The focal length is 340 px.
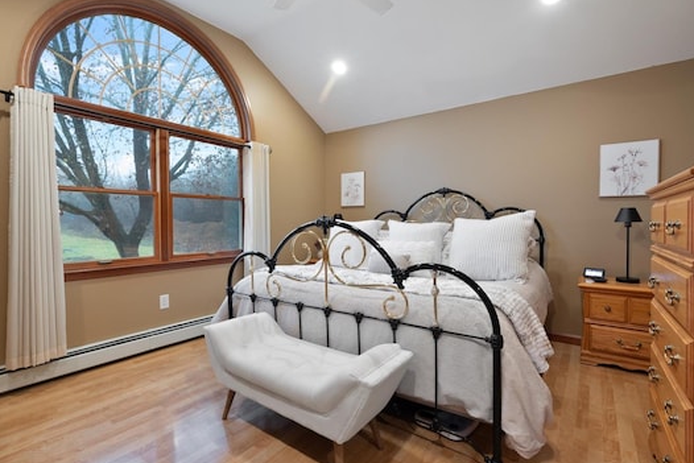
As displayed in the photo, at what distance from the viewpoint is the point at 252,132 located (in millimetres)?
3653

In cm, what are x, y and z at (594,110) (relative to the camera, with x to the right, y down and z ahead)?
(210, -104, 298)

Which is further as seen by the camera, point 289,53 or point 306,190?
point 306,190

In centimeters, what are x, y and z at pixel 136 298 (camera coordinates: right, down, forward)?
(-178, 57, 287)

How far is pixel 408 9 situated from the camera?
9.27 ft

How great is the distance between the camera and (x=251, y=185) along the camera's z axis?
11.8ft

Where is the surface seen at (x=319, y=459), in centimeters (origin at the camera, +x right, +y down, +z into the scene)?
(-13, 106, 162)

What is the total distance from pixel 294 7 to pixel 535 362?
3.23 m

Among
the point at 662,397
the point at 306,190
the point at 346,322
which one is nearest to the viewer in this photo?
the point at 662,397

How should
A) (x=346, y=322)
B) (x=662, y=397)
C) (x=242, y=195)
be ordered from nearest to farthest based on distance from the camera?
(x=662, y=397)
(x=346, y=322)
(x=242, y=195)

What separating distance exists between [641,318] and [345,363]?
2223 mm

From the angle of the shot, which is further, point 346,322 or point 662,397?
point 346,322

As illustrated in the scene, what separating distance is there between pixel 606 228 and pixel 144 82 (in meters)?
4.14

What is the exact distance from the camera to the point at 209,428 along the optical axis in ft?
6.06

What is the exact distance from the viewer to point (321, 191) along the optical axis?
4.65 metres

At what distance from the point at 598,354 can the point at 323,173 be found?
3.44 meters

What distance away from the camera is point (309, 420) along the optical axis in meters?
1.50

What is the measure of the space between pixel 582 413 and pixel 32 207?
3.58 m

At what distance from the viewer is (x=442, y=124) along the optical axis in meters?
3.74

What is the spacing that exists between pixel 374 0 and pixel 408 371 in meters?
2.19

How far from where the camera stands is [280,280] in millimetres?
2316

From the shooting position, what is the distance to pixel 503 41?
9.53ft

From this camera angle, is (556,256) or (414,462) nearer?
(414,462)
